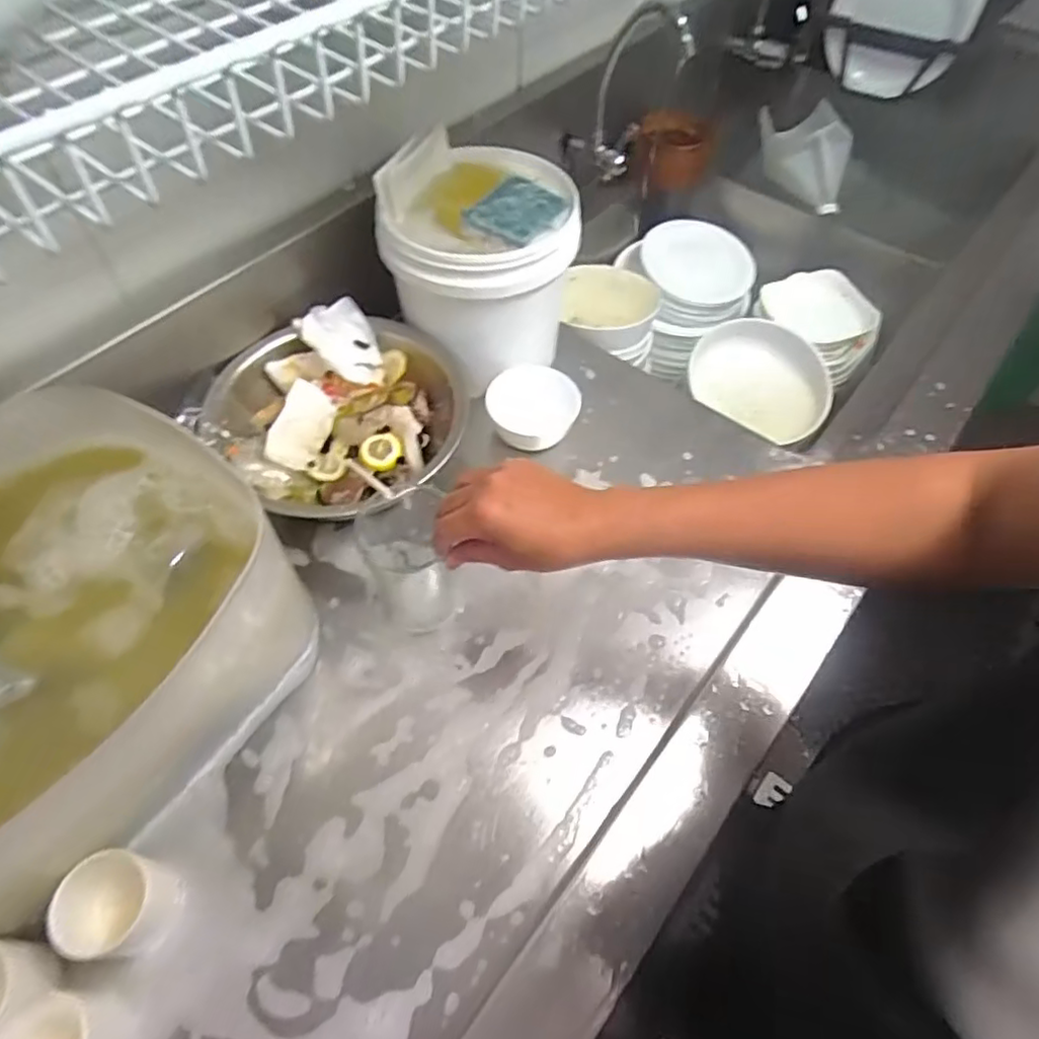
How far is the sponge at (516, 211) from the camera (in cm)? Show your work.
Edge pixels: (461, 222), (571, 205)
Real size ≈ 12.0 cm
Size in the image = √((571 - 461)² + (222 - 205)²) = 111 px
Focal length ≈ 650 px
Depth = focal length × real size / size in the image = 650 × 12.0 / 111 = 70.3 cm
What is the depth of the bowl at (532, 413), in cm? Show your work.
Edge pixels: (484, 404), (582, 404)
Real size ≈ 11.6 cm
Size in the image = 582 - 484 = 98 px
Depth = focal length × real size / size in the image = 650 × 11.6 / 98 = 76.9 cm
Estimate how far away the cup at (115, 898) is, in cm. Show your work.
Edge pixels: (48, 905), (185, 905)
Real size ≈ 10.0 cm
Size in the image = 185 - 48 = 137 px
Depth = focal length × real size / size in the image = 650 × 10.0 / 137 = 47.4 cm
